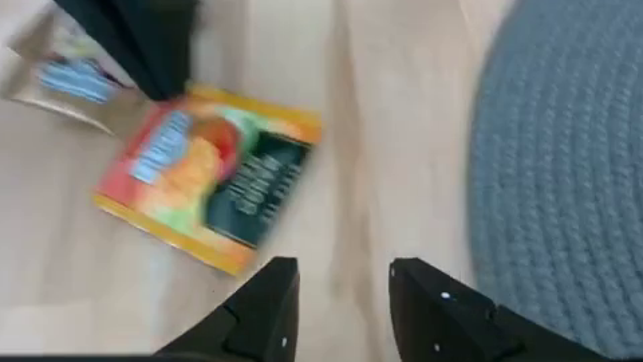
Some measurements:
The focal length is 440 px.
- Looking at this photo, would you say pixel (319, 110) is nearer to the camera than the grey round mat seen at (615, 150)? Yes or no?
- No
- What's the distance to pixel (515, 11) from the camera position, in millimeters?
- 174 mm
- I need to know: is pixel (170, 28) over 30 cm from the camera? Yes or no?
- No
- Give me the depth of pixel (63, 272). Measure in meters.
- 0.156 m
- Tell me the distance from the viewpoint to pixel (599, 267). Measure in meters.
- 0.124 m
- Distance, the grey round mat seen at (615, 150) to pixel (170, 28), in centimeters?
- 15.2 cm
